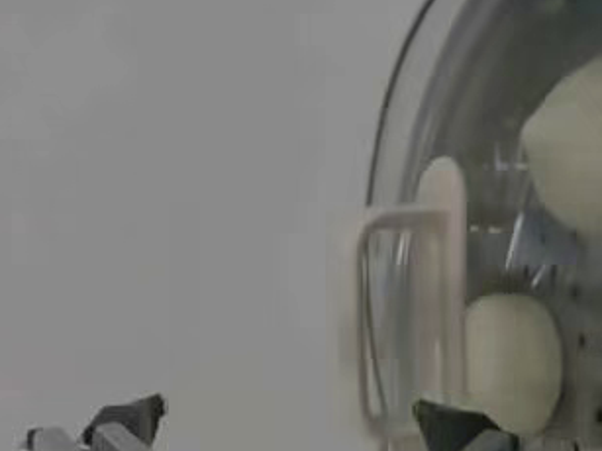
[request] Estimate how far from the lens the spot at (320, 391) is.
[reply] roughly 53.7 centimeters
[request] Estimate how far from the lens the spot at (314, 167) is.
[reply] roughly 52.0 centimeters
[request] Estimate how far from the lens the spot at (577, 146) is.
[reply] roughly 26.2 centimeters
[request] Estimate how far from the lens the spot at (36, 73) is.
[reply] roughly 48.8 centimeters
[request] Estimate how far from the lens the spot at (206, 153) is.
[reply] roughly 50.6 centimeters
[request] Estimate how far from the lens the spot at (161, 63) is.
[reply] roughly 50.0 centimeters
